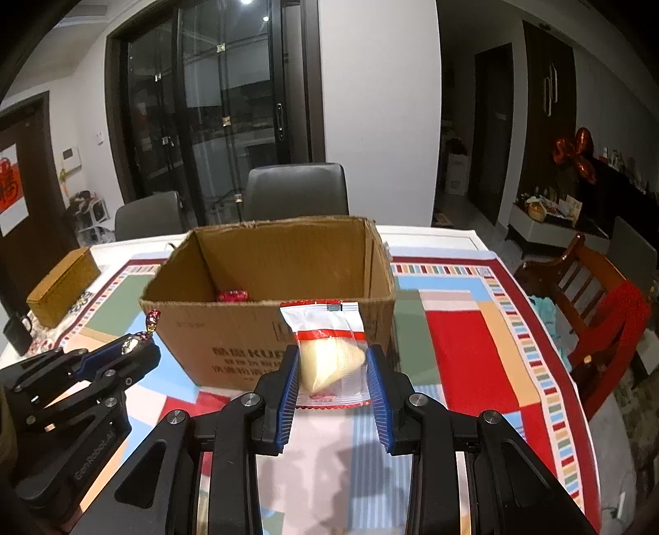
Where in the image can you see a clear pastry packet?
(329, 349)

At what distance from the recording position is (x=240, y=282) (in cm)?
34.2

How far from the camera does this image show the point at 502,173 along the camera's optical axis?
2026 mm

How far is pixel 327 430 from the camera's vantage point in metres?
0.235

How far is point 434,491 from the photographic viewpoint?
0.133 ft

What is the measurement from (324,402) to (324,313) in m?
0.047

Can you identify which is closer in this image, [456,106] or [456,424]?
[456,424]

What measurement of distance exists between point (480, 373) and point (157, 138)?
2.026 metres

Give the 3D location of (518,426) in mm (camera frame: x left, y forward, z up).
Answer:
(-216, 201, -167)

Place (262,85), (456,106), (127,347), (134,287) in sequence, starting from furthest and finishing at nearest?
(456,106) → (262,85) → (134,287) → (127,347)

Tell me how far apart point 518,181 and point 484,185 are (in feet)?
2.634

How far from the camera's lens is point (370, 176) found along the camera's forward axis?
1.222m

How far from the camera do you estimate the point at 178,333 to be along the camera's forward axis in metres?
0.203

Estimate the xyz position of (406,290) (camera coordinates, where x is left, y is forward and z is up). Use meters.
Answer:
(-0.124, 0.415, -0.012)

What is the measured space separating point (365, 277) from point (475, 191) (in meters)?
3.224

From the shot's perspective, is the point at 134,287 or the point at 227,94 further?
the point at 227,94

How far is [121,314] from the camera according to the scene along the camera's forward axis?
38.3 centimetres

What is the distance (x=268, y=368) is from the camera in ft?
0.761
